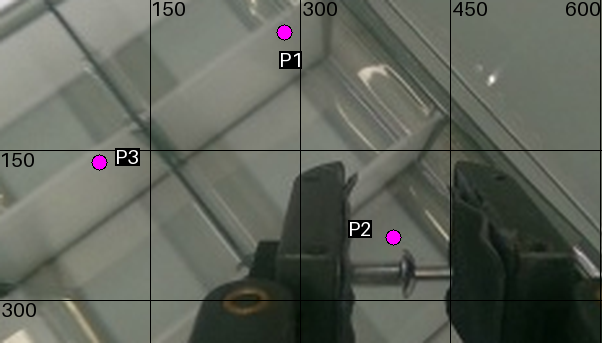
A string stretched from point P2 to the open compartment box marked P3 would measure 0.091 meters.
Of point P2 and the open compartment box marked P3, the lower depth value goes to the open compartment box marked P3.
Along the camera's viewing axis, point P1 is 0.164 meters out.
